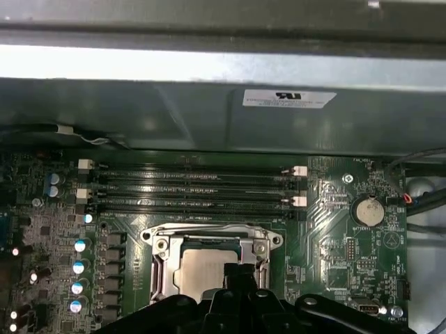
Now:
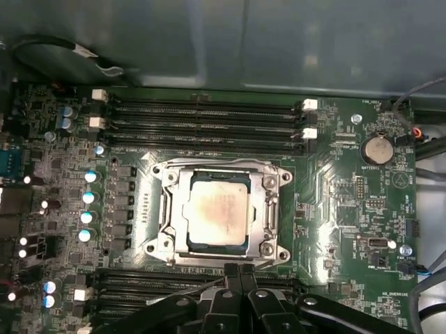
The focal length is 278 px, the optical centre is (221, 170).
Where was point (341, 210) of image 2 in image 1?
[332, 272]
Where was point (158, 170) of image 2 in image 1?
[148, 236]
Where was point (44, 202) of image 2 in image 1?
[34, 274]
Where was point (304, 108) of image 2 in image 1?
[294, 174]
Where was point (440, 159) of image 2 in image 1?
[431, 214]
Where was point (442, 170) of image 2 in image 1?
[434, 223]
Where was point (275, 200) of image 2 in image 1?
[266, 265]
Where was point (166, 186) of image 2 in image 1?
[157, 254]
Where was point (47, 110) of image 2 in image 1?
[34, 174]
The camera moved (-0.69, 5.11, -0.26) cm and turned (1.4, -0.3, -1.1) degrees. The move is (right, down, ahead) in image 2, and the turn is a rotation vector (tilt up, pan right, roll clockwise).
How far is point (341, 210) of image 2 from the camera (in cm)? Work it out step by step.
In image 1: (332, 272)
Lens distortion: small
Corrected for the turn = (332, 272) rotated by (-1.4, 0.3, 1.1) degrees = (333, 282)
Disparity in y = 282 - 210 = 72 px
Pixels from centre = 282 - 170 = 112 px
Depth = (focal length * move down - pixels from centre * move ahead) / disparity = (278 * 5.11 - 112 * (-0.26)) / 72 = (1420.58 - (-29.12)) / 72 = 1449.7 / 72 = 20.1 cm
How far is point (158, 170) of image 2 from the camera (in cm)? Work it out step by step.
In image 1: (148, 236)
Lens distortion: small
Corrected for the turn = (148, 236) rotated by (-1.4, 0.3, 1.1) degrees = (148, 242)
Disparity in y = 242 - 170 = 72 px
Pixels from centre = 242 - 170 = 72 px
Depth = (focal length * move down - pixels from centre * move ahead) / disparity = (278 * 5.11 - 72 * (-0.26)) / 72 = (1420.58 - (-18.72)) / 72 = 1439.3 / 72 = 20.0 cm
